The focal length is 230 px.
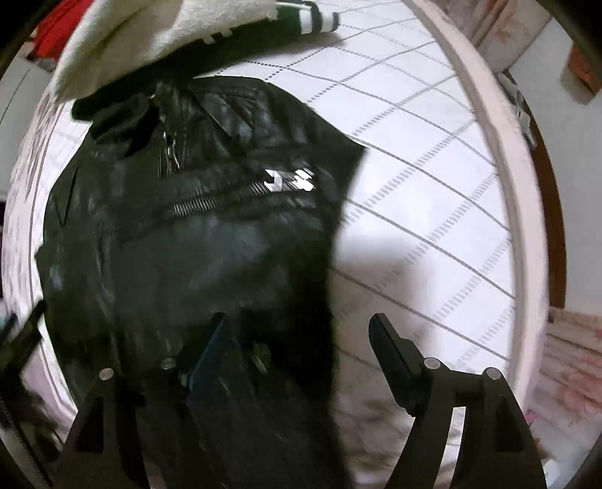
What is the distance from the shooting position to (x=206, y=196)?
0.187m

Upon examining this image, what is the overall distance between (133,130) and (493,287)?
435 mm

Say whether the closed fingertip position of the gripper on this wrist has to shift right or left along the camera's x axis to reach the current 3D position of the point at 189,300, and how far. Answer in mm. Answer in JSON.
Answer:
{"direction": "left", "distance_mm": 98}

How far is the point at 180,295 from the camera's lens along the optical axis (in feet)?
0.616

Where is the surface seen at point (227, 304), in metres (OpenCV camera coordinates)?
(-0.059, 0.039, 0.184)

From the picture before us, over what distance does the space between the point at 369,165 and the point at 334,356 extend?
0.544 feet

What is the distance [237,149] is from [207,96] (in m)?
0.087

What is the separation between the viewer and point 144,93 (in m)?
0.201

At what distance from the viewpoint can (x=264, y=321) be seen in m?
0.183

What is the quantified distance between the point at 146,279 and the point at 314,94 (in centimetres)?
24.6

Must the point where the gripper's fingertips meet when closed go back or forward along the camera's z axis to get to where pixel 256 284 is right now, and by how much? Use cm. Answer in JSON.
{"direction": "forward", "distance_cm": 5.5}

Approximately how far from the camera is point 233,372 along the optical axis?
0.178 metres

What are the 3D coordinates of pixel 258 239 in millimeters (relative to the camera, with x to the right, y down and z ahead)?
(-32, -14, 184)

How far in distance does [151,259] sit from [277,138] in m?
0.162

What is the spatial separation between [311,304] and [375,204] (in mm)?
98

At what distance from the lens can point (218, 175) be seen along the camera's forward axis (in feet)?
0.617

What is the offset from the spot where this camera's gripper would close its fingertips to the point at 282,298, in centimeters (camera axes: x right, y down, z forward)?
(-1.4, -0.4, 5.5)

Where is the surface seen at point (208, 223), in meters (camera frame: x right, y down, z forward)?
(-0.076, -0.028, 0.186)

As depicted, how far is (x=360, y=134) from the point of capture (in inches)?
7.37

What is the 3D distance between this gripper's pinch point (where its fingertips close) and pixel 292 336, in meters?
0.059

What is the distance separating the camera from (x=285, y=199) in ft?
0.606

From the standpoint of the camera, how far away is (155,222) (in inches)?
7.55
